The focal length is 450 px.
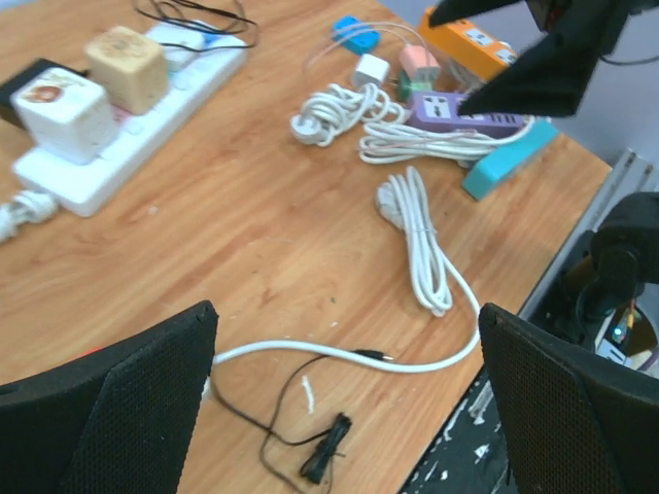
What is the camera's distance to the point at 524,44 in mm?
676

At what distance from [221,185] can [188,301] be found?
140 mm

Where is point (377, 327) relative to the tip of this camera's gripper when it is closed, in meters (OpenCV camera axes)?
(0.043, 0.061, 0.294)

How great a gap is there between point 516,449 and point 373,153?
463mm

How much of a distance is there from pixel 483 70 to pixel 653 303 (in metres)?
0.359

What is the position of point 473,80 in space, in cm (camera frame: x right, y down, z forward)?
(19.5, -22.6, 59.6)

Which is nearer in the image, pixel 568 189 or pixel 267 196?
pixel 267 196

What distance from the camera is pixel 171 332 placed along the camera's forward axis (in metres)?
0.113

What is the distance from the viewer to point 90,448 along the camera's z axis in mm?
79

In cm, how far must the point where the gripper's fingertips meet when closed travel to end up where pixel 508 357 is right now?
5.4

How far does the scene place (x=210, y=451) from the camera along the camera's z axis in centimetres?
36.1

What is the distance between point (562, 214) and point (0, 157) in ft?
2.143

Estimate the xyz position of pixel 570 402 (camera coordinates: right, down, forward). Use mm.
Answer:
(47, 30, 83)

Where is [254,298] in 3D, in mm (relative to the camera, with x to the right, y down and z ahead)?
(-72, 50, 435)

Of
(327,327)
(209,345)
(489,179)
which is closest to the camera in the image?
(209,345)

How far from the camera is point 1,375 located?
0.362 metres

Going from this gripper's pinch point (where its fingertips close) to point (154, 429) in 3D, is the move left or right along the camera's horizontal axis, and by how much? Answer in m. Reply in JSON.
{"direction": "left", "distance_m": 0.046}

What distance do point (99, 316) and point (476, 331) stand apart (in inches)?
14.04

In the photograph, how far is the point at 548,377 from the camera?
93 millimetres

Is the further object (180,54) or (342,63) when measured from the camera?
(342,63)

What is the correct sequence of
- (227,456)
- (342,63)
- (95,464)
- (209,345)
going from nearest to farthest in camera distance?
(95,464) < (209,345) < (227,456) < (342,63)

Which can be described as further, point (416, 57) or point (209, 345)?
point (416, 57)

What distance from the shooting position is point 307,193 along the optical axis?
51.0 centimetres

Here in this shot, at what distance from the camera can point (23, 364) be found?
14.52 inches

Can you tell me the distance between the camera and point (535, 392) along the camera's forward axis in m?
0.100

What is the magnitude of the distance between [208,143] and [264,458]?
34.3 cm

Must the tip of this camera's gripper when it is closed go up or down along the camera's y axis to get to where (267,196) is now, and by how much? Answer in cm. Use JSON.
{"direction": "up", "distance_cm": 7.7}
